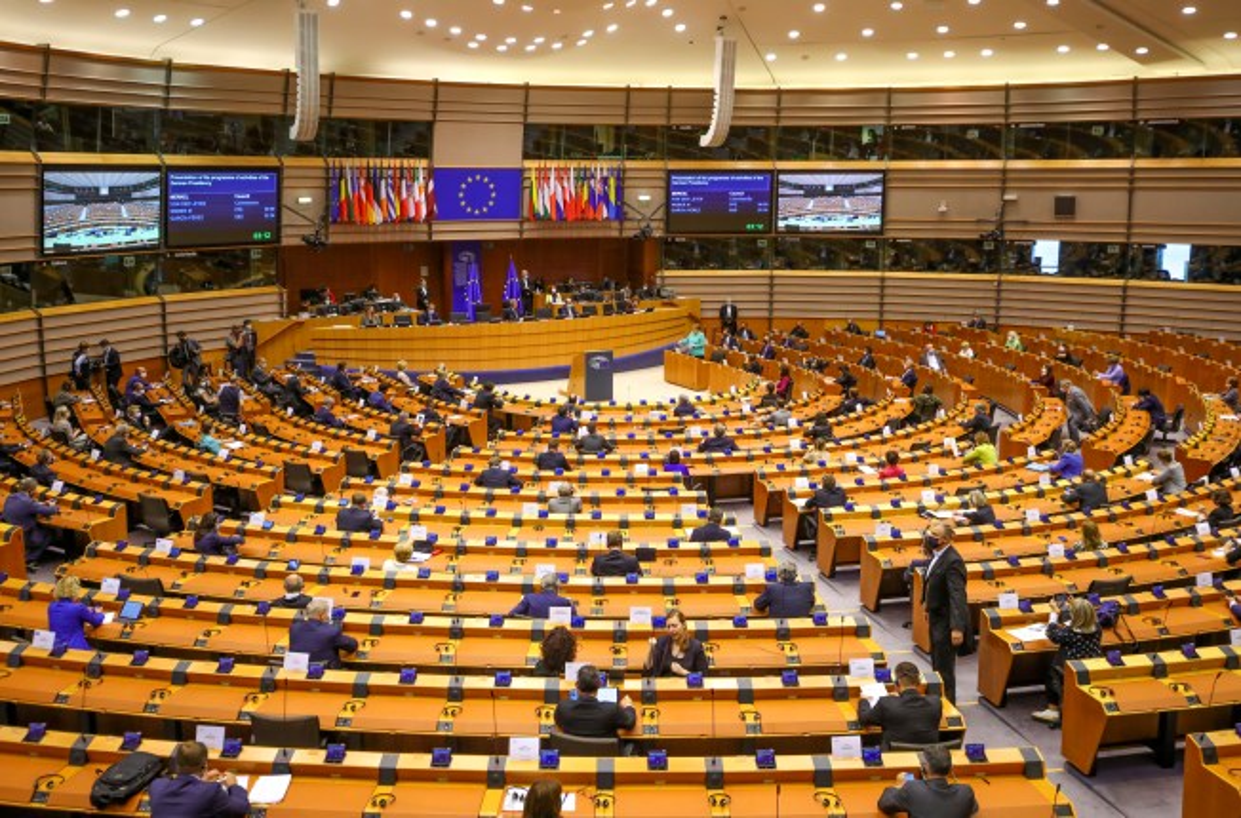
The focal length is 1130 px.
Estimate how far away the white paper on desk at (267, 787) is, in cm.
753.9
